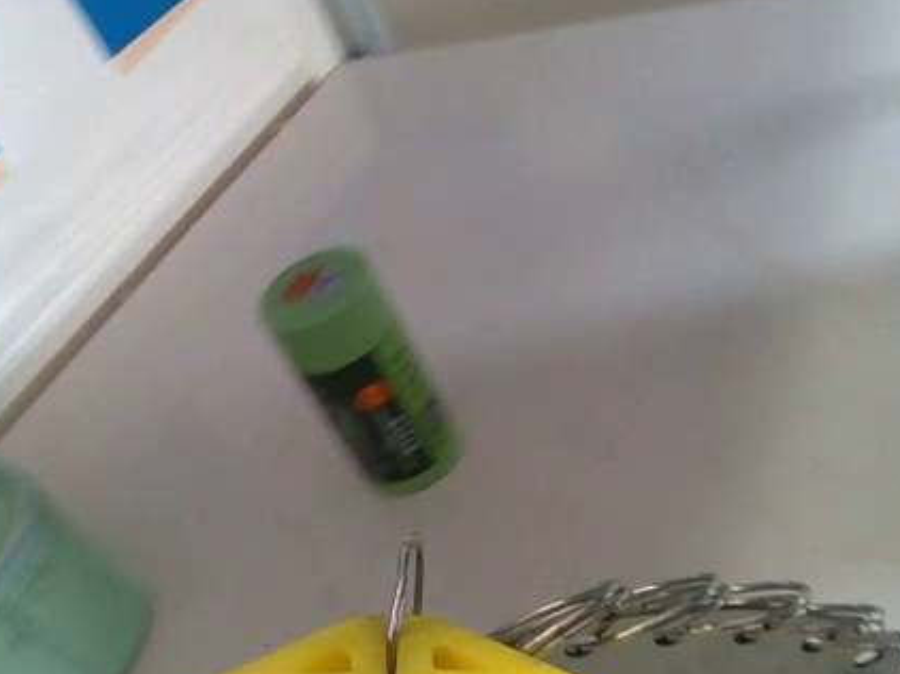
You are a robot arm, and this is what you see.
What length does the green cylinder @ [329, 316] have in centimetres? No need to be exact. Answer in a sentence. End to end, the green cylinder @ [329, 316] spans about 11 cm.
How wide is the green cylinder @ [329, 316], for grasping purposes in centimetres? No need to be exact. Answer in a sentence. To grasp the green cylinder @ [329, 316], the gripper must open about 4 cm.
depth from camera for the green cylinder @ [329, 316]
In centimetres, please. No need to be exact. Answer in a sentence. The distance from the camera to the green cylinder @ [329, 316] is 32 cm.
